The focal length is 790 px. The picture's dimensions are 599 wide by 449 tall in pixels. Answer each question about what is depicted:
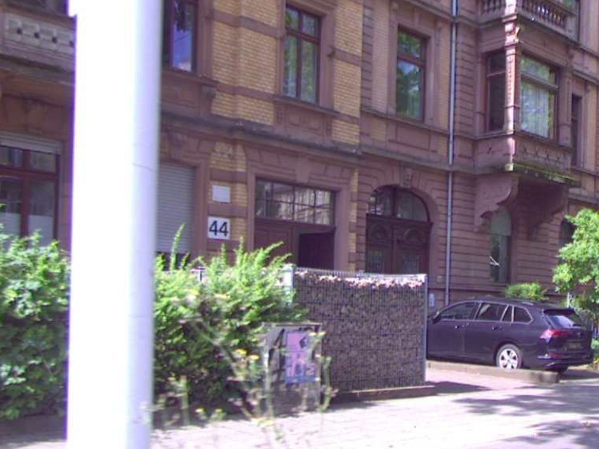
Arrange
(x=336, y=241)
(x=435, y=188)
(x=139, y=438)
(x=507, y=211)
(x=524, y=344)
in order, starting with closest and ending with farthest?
(x=139, y=438) < (x=524, y=344) < (x=336, y=241) < (x=435, y=188) < (x=507, y=211)

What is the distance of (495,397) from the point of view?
11.0 meters

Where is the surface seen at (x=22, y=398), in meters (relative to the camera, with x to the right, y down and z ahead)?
(-2.56, 1.59, 7.73)

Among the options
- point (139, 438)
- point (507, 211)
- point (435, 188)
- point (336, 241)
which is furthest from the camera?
point (507, 211)

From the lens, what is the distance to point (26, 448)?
7.09 m

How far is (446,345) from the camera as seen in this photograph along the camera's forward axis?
15.8 meters

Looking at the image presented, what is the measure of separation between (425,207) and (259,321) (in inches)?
465

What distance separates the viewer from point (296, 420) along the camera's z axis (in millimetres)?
8762

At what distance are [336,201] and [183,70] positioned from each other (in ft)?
51.4

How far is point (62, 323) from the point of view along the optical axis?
799cm

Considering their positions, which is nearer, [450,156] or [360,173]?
[360,173]

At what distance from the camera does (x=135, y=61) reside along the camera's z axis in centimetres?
237

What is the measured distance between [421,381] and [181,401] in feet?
18.1

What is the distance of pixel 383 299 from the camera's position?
11.0m

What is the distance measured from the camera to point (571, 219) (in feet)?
64.7

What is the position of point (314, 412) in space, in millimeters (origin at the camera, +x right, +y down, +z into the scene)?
(186, 2165, 9367)

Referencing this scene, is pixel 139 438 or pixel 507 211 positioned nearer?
pixel 139 438

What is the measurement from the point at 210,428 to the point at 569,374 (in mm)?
9277

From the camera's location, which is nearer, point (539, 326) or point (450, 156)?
point (539, 326)

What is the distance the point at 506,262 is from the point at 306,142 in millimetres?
8036

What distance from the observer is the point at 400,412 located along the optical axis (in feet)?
31.4

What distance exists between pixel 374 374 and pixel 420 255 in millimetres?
9573

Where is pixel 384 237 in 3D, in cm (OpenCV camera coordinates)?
(211, 30, 1919)
